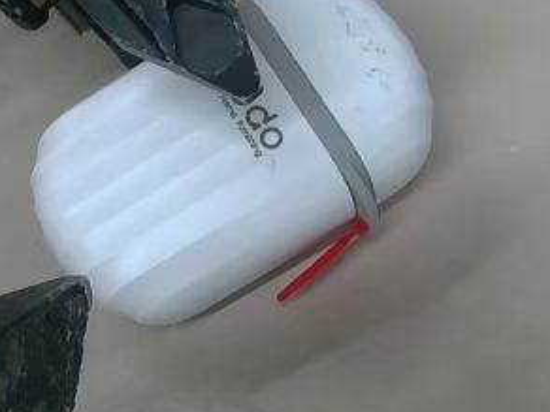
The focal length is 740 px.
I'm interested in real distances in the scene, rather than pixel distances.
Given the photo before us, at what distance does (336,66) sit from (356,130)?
0.056 ft

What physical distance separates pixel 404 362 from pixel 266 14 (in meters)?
0.094

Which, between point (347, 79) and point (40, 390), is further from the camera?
point (347, 79)

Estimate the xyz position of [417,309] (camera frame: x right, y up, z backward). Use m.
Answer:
(0.037, -0.027, -0.192)

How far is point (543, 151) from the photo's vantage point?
212 mm

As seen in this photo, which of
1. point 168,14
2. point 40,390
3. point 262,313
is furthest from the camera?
point 262,313

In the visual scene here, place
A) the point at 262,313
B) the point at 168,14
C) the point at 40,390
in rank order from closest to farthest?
the point at 40,390 < the point at 168,14 < the point at 262,313

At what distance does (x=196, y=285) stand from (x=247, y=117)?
4.1 cm

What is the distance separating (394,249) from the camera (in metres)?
0.202

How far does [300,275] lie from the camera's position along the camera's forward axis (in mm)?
196

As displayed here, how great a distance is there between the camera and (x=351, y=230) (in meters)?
0.188

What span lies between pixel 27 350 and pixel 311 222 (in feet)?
0.346

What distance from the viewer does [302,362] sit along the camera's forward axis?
7.51 inches

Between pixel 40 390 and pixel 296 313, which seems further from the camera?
pixel 296 313

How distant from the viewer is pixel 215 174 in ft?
0.572

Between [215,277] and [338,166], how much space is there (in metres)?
0.039

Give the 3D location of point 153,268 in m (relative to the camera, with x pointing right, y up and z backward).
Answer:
(-0.028, -0.014, -0.172)

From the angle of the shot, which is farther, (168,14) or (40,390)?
(168,14)

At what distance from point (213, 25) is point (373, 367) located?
0.093 meters

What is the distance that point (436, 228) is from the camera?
204 mm

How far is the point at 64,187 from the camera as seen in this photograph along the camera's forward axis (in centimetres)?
18.0

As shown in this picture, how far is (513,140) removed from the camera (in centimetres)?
21.5

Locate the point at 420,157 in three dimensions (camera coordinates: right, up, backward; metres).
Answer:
(0.037, 0.013, -0.189)
